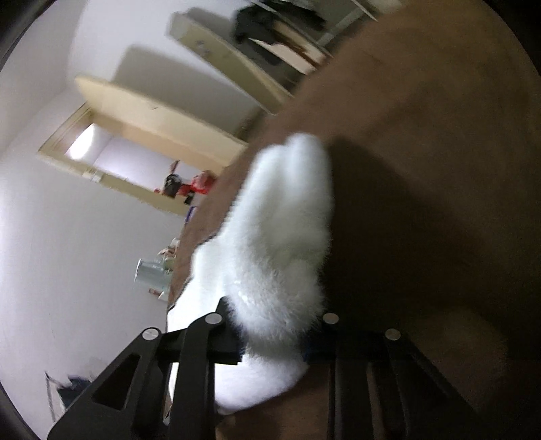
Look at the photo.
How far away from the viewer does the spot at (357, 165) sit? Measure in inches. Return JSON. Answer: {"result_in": 5.9}
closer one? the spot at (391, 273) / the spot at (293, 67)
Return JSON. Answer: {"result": "spot at (391, 273)"}
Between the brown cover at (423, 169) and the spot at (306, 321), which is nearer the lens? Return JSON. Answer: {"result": "spot at (306, 321)"}
